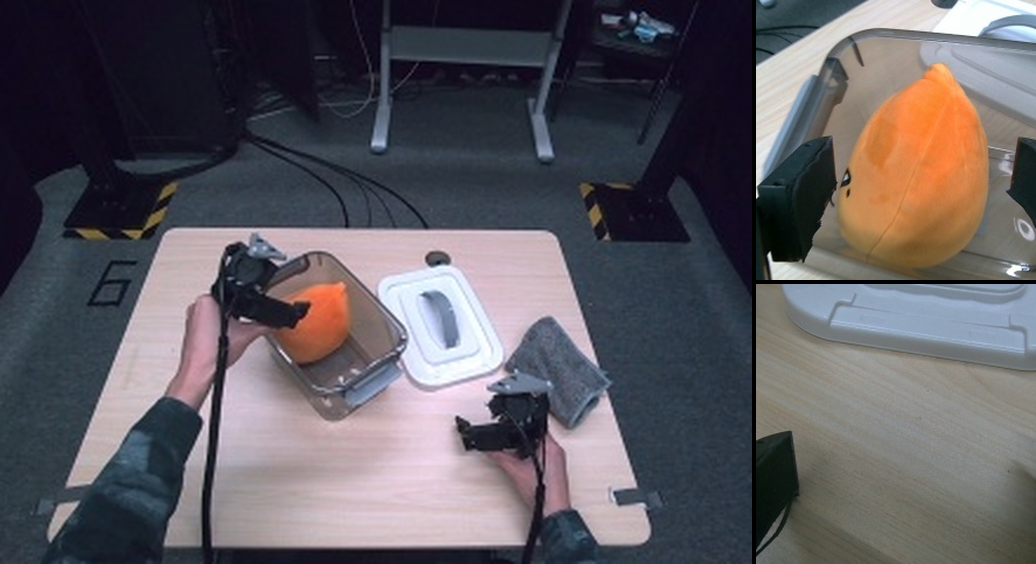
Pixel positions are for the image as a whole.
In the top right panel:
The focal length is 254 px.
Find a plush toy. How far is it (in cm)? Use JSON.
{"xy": [917, 175], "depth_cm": 14.2}
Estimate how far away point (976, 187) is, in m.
0.149
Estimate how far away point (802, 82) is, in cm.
34.2
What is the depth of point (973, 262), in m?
0.232
